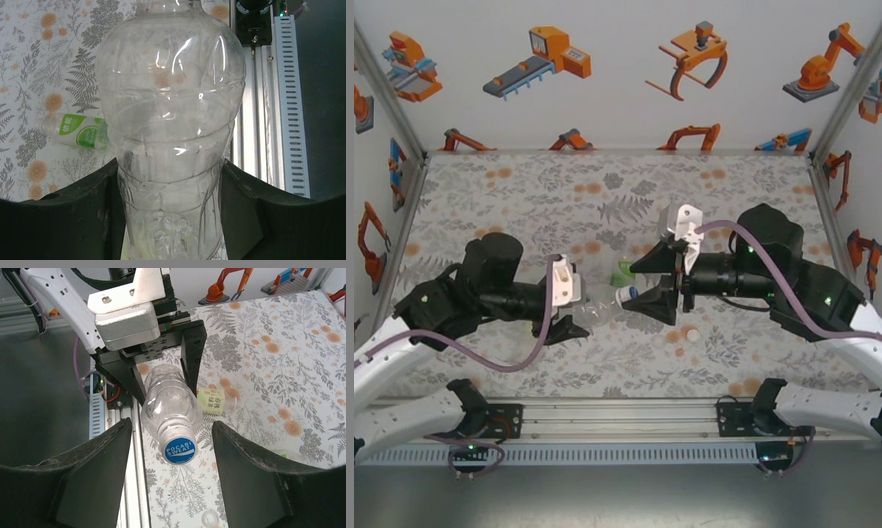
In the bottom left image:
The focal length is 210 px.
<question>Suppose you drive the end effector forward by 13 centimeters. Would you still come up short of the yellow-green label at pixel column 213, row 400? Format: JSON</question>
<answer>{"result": true}</answer>
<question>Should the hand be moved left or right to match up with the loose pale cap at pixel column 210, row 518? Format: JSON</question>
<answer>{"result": "right"}</answer>
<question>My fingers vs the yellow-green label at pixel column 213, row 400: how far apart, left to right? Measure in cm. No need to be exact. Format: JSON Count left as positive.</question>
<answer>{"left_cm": -10}</answer>
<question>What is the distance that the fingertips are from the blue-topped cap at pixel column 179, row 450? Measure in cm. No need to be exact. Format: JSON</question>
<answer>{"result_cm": 3}</answer>
